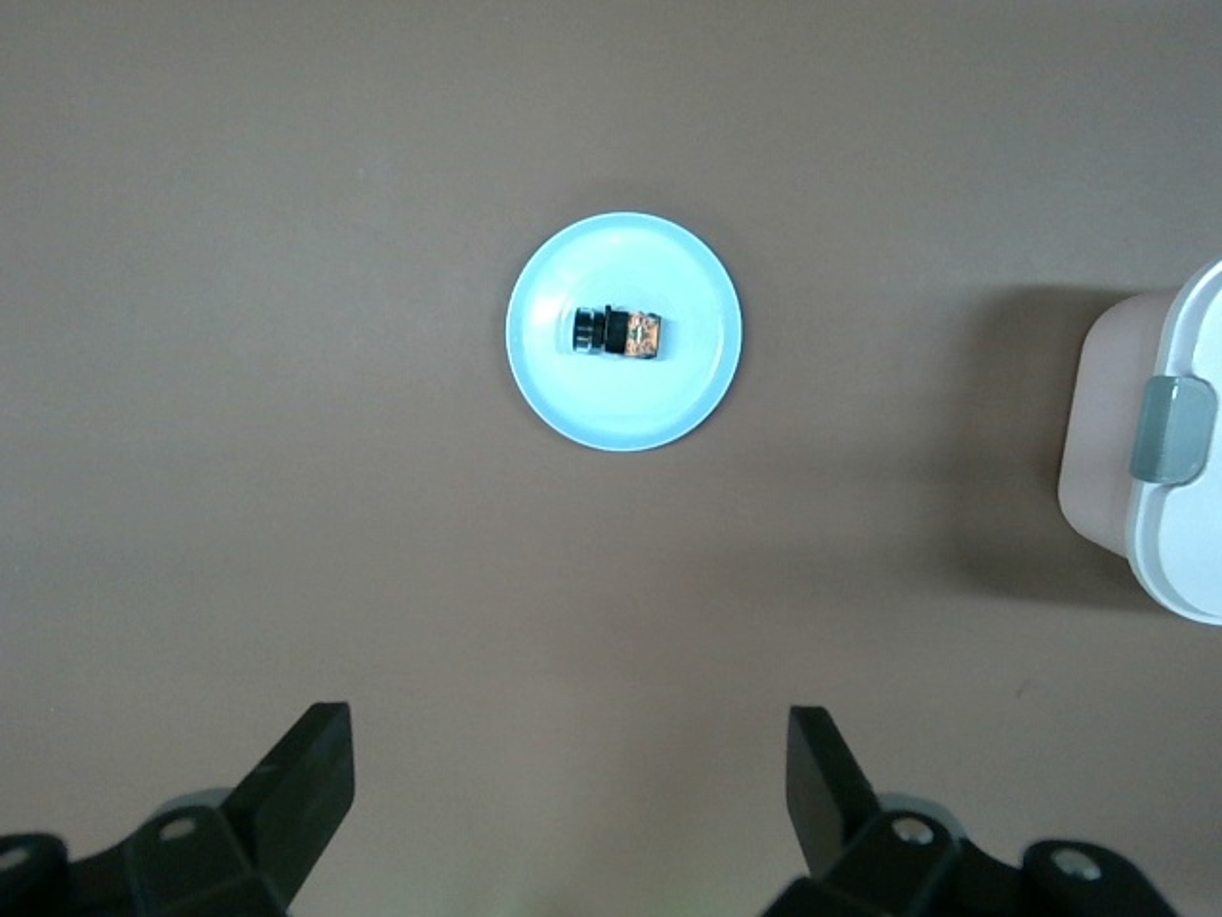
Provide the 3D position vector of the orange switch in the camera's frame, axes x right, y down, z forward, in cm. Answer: (0.3, -10.3, 56.5)
